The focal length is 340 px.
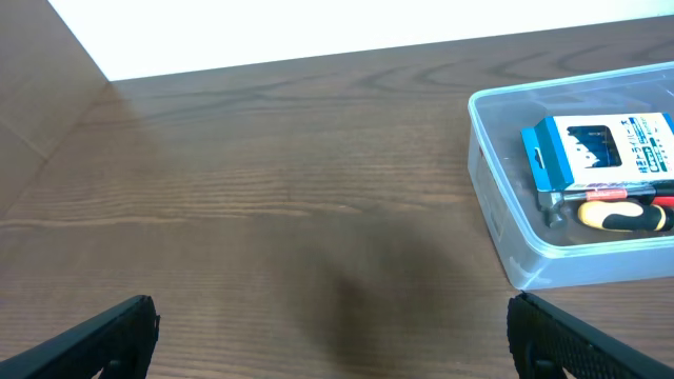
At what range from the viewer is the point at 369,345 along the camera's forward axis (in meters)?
0.304

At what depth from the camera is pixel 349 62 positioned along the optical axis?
0.590m

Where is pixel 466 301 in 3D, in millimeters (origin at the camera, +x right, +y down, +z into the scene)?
(117, 103, 315)

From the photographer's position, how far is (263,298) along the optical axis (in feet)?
1.138

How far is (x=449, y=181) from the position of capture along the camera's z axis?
1.323 feet

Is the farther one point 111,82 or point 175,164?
point 111,82

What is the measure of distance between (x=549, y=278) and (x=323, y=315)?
0.199 m

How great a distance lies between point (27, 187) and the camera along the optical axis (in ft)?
1.677

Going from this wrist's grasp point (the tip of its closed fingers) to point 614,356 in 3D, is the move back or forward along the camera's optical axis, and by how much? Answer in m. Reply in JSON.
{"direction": "back", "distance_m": 0.031}

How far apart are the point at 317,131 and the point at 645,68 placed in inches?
14.43

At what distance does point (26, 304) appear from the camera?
384mm

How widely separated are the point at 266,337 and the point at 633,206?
0.361m

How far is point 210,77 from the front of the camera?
0.630 meters

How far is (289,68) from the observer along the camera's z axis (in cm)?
60.7

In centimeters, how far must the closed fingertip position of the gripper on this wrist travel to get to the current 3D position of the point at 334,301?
25.0

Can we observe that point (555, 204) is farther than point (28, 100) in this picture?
No

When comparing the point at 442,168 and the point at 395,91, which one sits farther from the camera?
the point at 395,91

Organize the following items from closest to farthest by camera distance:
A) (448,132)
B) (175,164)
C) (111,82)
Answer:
(448,132)
(175,164)
(111,82)

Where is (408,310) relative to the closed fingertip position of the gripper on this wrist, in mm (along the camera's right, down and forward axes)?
(65, 78, 223)

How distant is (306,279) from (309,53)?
0.430 metres

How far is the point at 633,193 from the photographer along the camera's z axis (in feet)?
1.074

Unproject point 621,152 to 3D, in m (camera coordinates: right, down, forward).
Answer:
(0.277, -0.037, 0.332)

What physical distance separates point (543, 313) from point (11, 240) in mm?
609

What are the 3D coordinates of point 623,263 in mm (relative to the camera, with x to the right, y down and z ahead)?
(215, 55, 255)

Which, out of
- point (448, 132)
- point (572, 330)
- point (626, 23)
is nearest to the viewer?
point (572, 330)

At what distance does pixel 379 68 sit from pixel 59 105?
1.782 ft

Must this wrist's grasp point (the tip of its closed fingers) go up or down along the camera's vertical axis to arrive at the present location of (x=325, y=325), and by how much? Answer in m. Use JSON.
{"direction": "down", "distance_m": 0.094}
